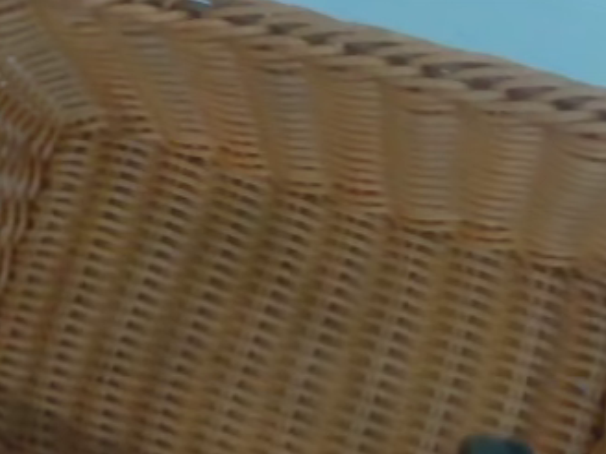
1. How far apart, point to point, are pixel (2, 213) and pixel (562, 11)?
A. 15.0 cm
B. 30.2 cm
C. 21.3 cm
C
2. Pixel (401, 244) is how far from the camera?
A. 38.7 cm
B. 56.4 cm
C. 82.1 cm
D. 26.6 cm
A
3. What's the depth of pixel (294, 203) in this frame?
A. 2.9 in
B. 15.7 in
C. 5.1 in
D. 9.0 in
B
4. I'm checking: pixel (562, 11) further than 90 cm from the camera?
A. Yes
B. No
B
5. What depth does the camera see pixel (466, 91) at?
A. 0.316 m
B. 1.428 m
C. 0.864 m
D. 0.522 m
A
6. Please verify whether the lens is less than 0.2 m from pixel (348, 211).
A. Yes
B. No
B
